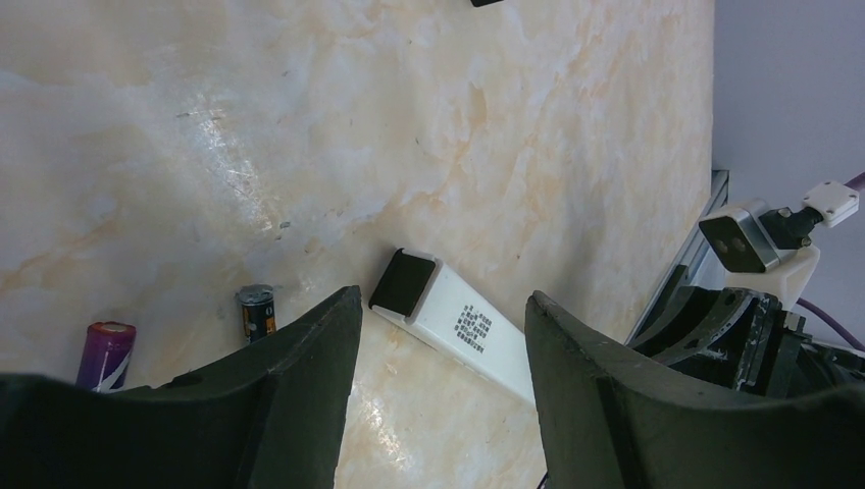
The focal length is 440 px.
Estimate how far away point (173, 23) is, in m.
0.118
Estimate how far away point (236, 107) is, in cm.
13.2
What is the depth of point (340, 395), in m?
0.121
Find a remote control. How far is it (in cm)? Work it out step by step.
Position in the image: (454, 318)
Endpoints: (449, 353), (482, 296)
Span in pixels = √((482 - 449)² + (353 - 296)²) = 66 px
Actual span ≈ 2.9 cm
Depth = focal length × actual span / span in pixels = 440 × 2.9 / 66 = 19.3 cm
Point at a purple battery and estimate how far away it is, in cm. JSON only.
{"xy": [105, 349], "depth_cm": 11.0}
